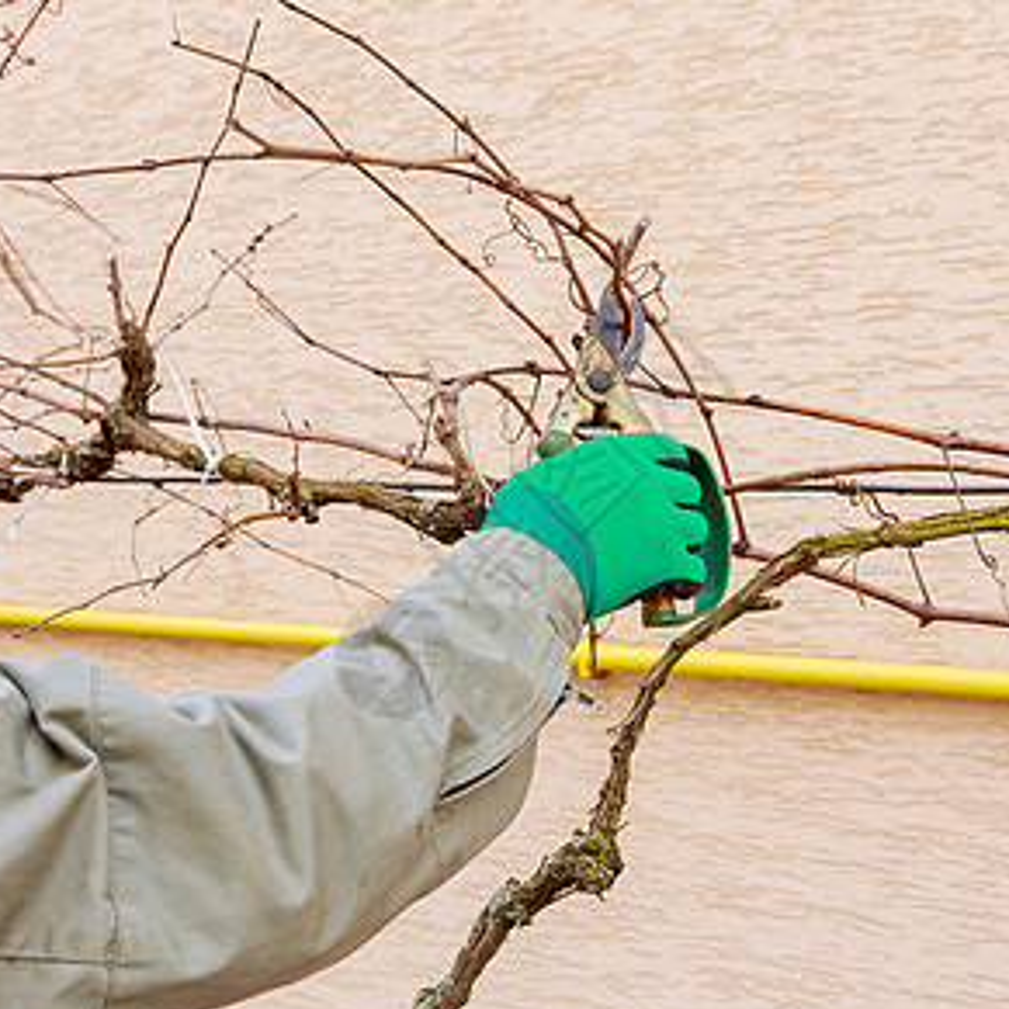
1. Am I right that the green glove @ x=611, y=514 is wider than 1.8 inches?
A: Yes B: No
A: Yes
